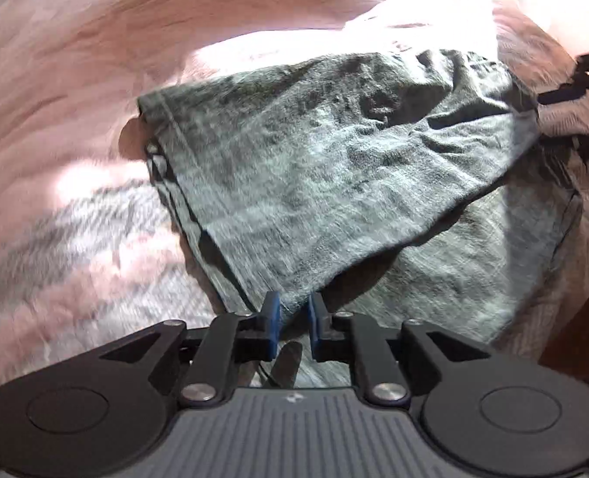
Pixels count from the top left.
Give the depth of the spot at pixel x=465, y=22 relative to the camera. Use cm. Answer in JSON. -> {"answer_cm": 42.8}
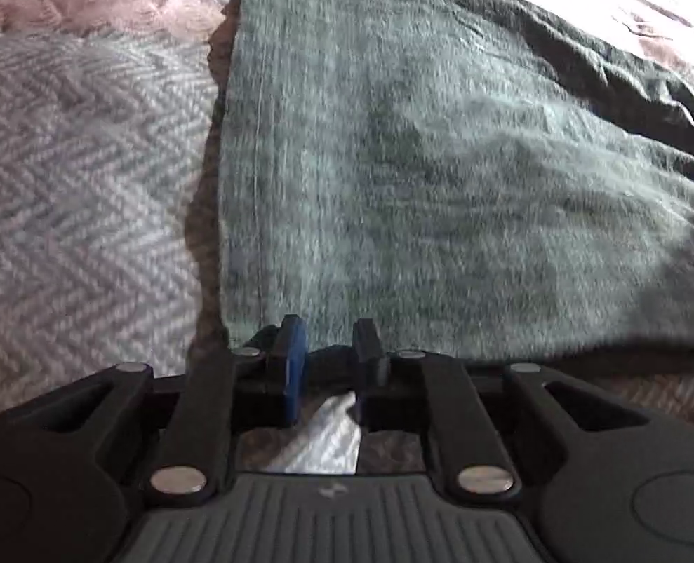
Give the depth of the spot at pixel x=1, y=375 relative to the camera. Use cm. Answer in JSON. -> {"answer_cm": 13.3}
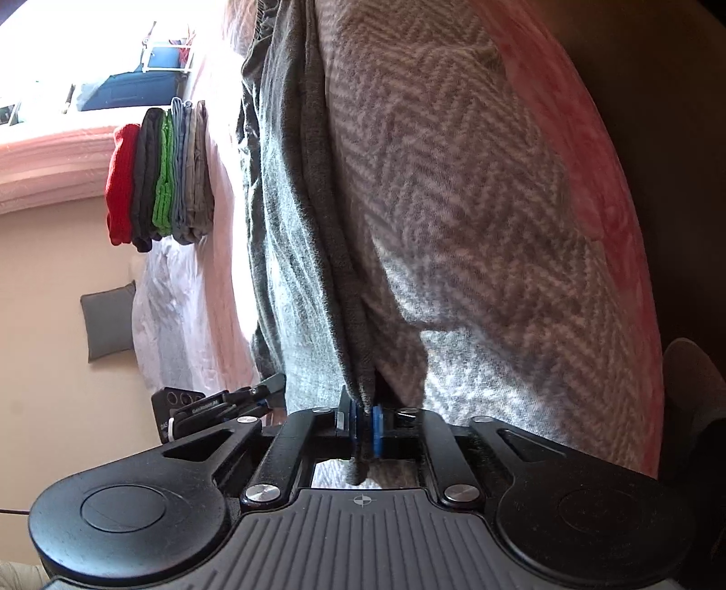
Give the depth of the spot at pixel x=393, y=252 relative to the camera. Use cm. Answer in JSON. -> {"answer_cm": 13.7}
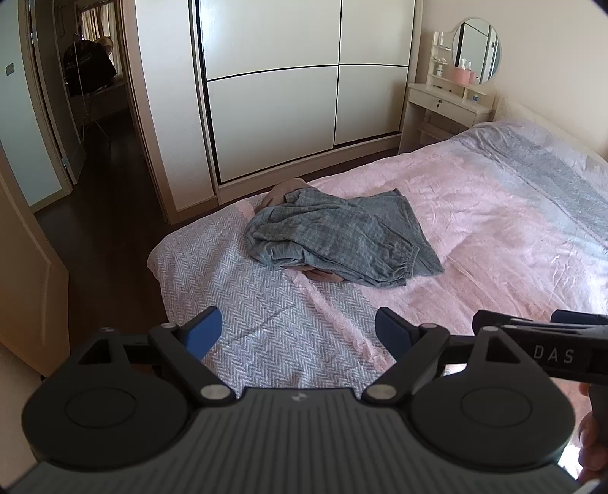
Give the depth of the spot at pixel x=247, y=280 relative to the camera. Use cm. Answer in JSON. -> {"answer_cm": 56.1}
